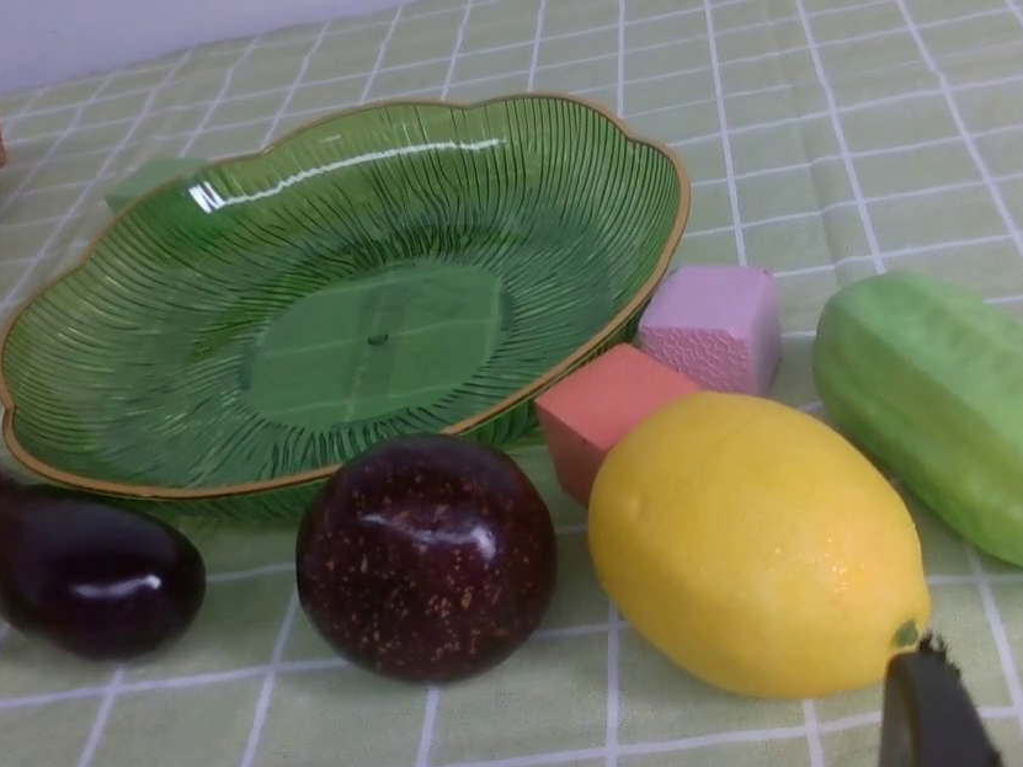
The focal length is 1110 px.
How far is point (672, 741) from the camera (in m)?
0.278
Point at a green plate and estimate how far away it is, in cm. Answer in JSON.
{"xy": [345, 291], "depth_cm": 47.4}
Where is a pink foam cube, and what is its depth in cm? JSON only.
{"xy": [712, 318], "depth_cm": 34.9}
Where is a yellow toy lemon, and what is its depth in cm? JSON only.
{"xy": [755, 549], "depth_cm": 25.3}
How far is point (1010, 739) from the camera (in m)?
0.261
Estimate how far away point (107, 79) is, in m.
0.754
